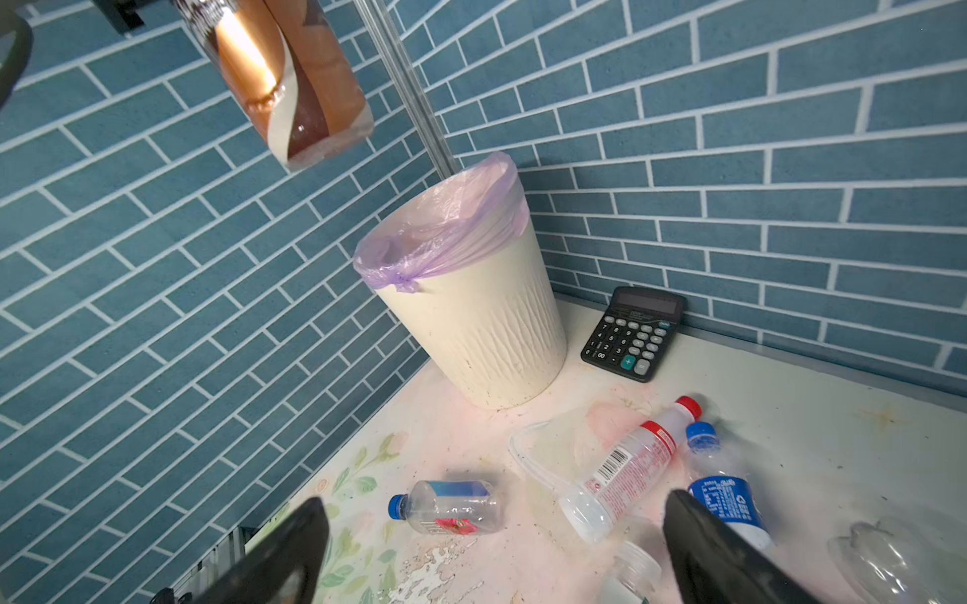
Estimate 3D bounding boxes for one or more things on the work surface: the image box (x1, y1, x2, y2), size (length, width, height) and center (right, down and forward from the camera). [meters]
1. clear plastic bottle: [388, 481, 502, 535], [0.163, 0.051, 0.060], [-0.054, 0.267, 0.451] m
2. black calculator: [581, 286, 686, 383], [0.149, 0.108, 0.038], [0.243, 0.048, 0.547] m

